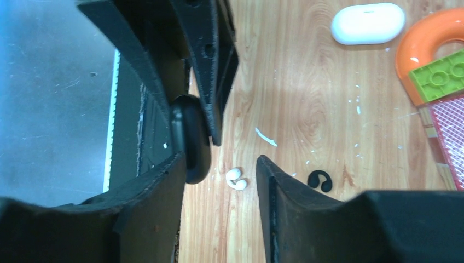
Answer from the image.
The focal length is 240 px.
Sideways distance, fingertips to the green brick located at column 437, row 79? right 193 millimeters
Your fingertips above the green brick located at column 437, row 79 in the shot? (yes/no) no
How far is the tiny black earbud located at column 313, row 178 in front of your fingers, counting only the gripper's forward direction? 42 millimeters
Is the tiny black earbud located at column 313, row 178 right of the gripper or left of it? right
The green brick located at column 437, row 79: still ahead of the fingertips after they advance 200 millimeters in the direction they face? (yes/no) no
